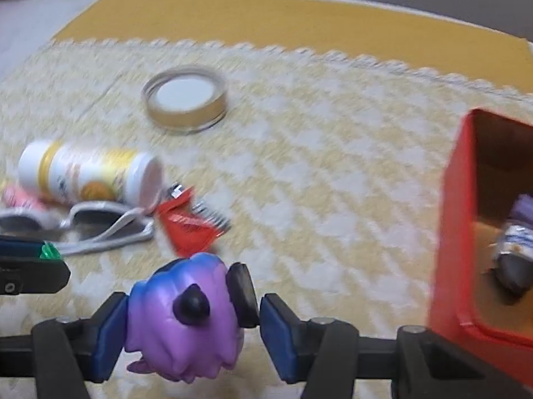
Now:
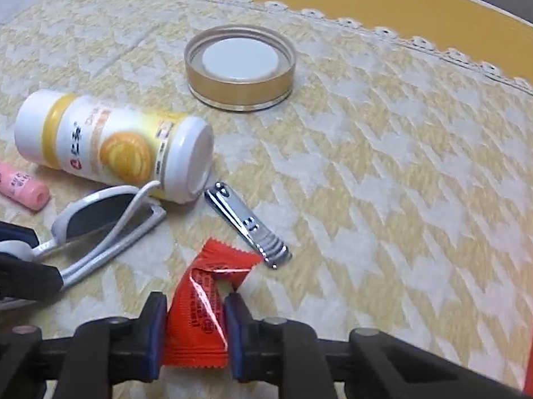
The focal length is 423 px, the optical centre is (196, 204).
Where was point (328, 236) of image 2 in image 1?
[258, 209]
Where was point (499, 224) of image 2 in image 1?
[399, 183]
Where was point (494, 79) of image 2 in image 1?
[400, 73]
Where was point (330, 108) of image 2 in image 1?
[257, 119]
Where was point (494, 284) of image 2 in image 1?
[395, 225]
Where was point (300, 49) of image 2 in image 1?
[234, 77]
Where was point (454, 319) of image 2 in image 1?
[362, 253]
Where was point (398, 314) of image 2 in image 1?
[315, 254]
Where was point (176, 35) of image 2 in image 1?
[136, 80]
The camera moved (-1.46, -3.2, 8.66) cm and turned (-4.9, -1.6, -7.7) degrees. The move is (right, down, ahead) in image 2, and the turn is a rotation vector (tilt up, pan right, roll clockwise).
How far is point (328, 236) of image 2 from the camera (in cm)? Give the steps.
Match in image 1: (258, 209)
Lens distortion: too large to triangulate
Depth by eye ≈ 20.9 cm
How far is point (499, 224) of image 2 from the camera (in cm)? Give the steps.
Match in image 1: (399, 183)
Lens distortion: too large to triangulate
Depth by eye ≈ 20.4 cm
